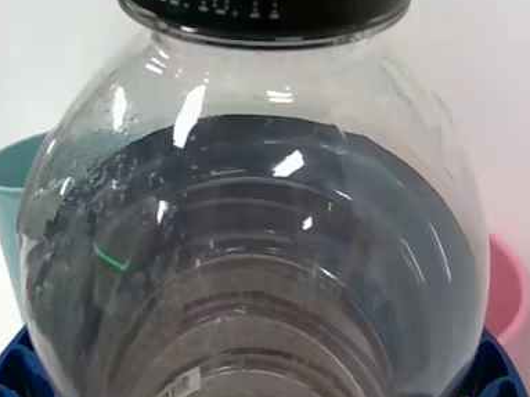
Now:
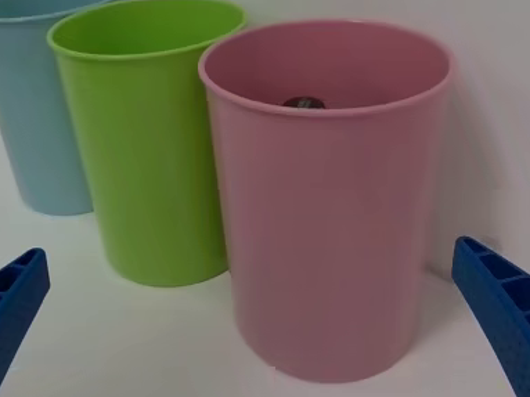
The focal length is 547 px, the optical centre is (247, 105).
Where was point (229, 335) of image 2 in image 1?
out of view
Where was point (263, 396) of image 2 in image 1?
out of view
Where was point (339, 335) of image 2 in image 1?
out of view
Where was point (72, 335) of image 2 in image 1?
out of view
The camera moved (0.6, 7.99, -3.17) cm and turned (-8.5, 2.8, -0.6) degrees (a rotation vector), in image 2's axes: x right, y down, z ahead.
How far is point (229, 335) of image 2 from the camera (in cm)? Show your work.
Same point in image 1: out of view, so can't triangulate
Estimated depth ≈ 43.3 cm
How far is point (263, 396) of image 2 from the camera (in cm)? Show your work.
Same point in image 1: out of view, so can't triangulate
Estimated depth ≈ 38.1 cm
